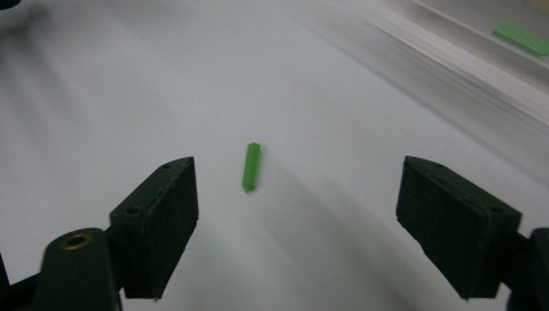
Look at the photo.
<question>Please determine whether the white table near (97, 97) is closer to the camera than the small green peg near (251, 167). (yes/no)</question>
<answer>no</answer>
<question>Please determine whether the point at (372, 250) is closer to the camera than the point at (150, 207). (yes/no)</question>
<answer>no</answer>
<question>Please determine whether the point at (424, 280) is closer to the camera than the point at (412, 13). (yes/no)</question>
<answer>yes</answer>
<question>Please determine whether the point at (461, 18) is closer to the camera than the point at (168, 255). (yes/no)</question>
<answer>no</answer>
